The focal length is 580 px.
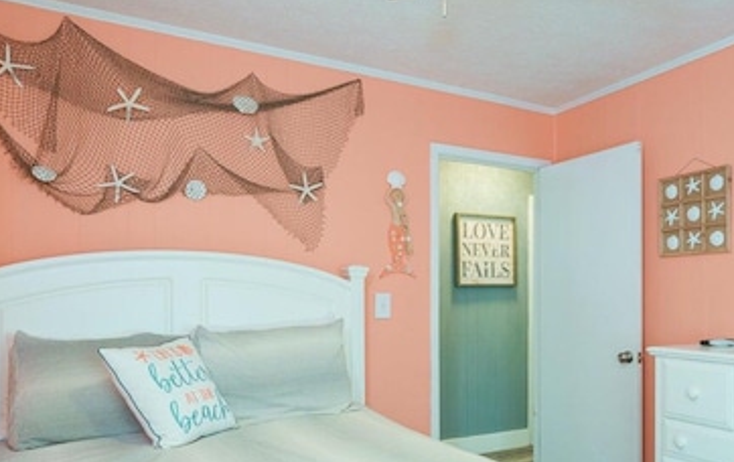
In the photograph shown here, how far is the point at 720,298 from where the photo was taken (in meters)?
2.45

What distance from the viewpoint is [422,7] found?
242 centimetres

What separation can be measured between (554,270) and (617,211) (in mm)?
546

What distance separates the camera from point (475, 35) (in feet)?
8.66

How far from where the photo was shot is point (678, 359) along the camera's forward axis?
216 cm

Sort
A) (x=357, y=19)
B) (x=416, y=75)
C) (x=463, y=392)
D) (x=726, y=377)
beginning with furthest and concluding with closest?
(x=463, y=392) → (x=416, y=75) → (x=357, y=19) → (x=726, y=377)

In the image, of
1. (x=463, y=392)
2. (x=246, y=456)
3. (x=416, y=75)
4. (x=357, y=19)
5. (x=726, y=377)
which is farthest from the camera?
(x=463, y=392)

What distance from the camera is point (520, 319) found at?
435 cm

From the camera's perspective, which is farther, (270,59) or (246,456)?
(270,59)

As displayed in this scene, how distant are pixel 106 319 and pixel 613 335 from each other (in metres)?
2.32

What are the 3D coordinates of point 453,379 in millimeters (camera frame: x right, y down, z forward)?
(633, 1083, 4063)

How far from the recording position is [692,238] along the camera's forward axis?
261cm

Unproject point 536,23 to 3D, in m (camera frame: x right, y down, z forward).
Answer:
(0.73, -0.87, 2.49)

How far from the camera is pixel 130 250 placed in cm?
252

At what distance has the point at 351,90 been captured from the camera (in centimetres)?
303

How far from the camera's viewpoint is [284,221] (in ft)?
9.21

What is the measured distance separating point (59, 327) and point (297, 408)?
3.04 feet

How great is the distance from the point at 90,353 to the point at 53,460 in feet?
1.37

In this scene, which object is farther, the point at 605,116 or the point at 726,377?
the point at 605,116

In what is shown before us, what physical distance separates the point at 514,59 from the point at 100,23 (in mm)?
1797

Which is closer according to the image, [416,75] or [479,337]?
[416,75]

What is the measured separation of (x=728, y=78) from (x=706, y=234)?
71 cm

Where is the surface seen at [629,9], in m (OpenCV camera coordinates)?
(1.06, -0.88, 2.32)
